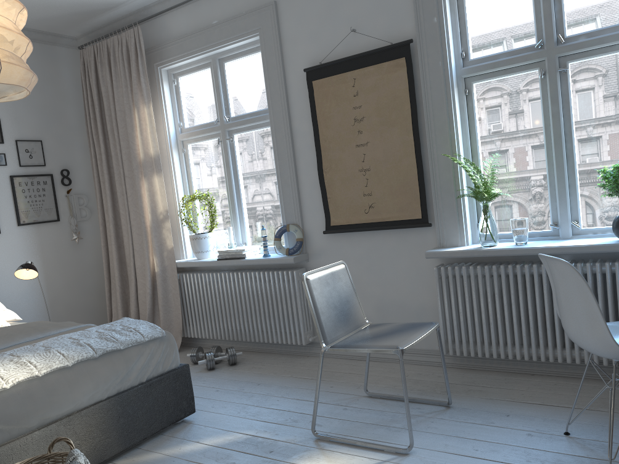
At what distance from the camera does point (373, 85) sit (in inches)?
136

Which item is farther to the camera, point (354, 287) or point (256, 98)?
point (256, 98)

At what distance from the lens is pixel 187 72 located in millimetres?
4516

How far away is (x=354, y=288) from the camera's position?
2968 mm

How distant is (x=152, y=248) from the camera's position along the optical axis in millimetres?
4548

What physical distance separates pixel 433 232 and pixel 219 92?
6.78 ft

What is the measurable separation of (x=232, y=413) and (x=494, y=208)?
1.96 metres

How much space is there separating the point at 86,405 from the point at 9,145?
2859 millimetres

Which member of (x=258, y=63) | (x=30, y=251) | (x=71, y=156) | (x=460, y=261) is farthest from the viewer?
(x=71, y=156)

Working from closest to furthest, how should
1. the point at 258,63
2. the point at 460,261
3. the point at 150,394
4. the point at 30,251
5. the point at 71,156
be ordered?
the point at 150,394 < the point at 460,261 < the point at 258,63 < the point at 30,251 < the point at 71,156

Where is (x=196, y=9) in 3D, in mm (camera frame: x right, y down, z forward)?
(-875, -1720, 4251)

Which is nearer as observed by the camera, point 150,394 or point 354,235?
point 150,394

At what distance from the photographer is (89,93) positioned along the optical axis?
4.72 m

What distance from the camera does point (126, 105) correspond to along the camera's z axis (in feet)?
14.6

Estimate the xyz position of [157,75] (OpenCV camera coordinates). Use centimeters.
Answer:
(-126, -130, 455)

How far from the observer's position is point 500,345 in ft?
10.2

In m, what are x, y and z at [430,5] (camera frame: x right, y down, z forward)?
(0.71, -1.33, 3.23)

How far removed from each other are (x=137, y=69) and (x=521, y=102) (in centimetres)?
292

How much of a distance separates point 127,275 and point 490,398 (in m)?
3.22

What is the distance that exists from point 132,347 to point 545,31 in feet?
9.07

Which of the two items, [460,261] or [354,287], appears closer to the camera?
[354,287]

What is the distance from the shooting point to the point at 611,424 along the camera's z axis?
2.07 metres

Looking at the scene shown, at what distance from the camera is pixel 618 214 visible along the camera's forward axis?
295 cm
